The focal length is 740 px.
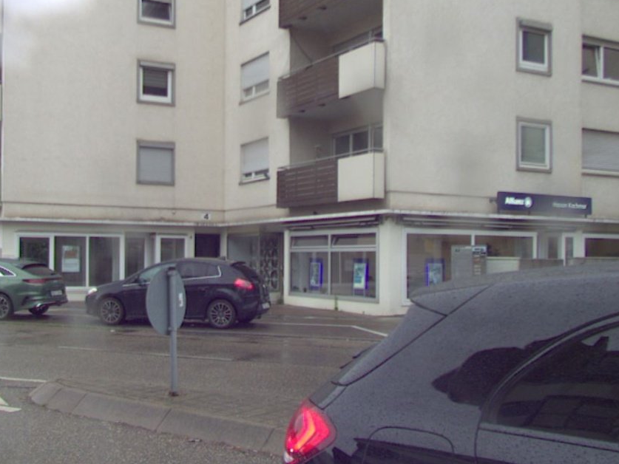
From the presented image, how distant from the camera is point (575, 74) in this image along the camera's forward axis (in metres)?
23.5

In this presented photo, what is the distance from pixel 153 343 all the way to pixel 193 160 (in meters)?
14.1

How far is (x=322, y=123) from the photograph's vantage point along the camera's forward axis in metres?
24.0

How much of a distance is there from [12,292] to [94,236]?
769 cm

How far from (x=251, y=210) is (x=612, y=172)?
37.3ft

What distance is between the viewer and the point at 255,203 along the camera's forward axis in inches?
982

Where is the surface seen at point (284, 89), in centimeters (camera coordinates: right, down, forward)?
(-84, -430, 2316)

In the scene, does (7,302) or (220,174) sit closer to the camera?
(7,302)

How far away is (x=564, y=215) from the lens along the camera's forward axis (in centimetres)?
2305

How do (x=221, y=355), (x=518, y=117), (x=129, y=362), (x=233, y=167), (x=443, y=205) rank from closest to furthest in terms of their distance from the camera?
(x=129, y=362) < (x=221, y=355) < (x=443, y=205) < (x=518, y=117) < (x=233, y=167)

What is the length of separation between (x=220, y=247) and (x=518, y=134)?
10.8 meters

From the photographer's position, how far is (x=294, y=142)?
2342 centimetres

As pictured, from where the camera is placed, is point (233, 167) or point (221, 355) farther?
point (233, 167)

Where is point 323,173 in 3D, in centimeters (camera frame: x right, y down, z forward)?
(35, -160, 2098)

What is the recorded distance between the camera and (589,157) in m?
23.9

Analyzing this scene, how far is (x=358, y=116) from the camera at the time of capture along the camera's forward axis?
22.9 metres

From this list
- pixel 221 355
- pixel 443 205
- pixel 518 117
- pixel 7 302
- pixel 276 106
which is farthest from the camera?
pixel 276 106

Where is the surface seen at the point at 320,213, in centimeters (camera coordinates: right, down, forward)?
(28, -53, 2193)

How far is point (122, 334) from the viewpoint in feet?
48.0

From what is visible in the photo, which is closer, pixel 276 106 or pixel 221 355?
pixel 221 355

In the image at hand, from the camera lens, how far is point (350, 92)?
20110mm

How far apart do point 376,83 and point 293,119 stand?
4623 mm

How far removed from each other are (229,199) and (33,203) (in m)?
7.00
